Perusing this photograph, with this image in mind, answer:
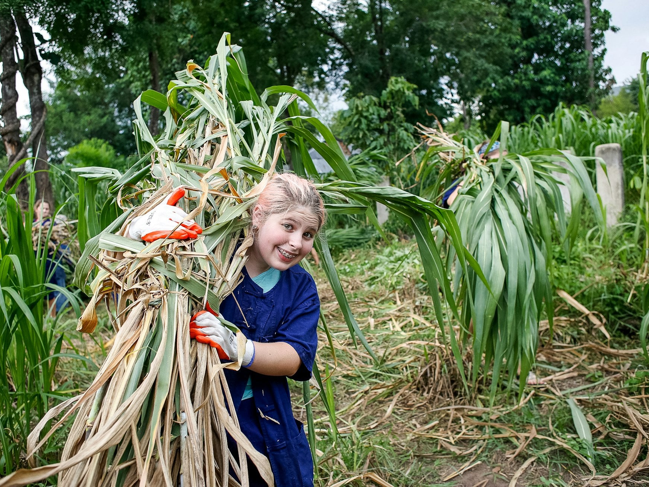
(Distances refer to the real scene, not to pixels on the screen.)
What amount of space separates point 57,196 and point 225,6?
15.7 feet

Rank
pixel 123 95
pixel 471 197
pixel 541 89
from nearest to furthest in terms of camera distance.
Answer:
1. pixel 471 197
2. pixel 541 89
3. pixel 123 95

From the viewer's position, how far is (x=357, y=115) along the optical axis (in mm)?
7148

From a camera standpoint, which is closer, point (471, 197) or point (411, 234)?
point (471, 197)

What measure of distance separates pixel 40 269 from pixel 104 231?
780 millimetres

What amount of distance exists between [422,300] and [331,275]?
250cm

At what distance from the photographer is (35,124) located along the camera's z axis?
3.89 meters

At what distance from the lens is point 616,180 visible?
4.13m

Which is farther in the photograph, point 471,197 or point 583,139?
point 583,139

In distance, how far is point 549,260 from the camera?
88.2 inches

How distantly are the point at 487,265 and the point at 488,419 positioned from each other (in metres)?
0.74

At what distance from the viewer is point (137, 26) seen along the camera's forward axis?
18.2 feet

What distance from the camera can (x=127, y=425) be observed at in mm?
875

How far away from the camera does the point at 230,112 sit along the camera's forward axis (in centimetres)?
151

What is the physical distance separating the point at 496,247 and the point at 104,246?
63.2 inches

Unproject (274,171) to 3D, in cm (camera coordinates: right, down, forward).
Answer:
(-13, -19, 135)

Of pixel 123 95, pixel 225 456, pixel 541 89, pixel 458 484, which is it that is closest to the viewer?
pixel 225 456

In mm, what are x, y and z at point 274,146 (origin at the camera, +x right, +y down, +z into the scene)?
(-157, -304, 1624)

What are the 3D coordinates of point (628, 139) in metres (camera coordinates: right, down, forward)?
(2.53, -0.87, 4.35)

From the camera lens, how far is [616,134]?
447 centimetres

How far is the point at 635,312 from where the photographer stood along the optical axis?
10.5 ft

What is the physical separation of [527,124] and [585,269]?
7.23ft

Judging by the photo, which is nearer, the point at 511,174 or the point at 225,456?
the point at 225,456
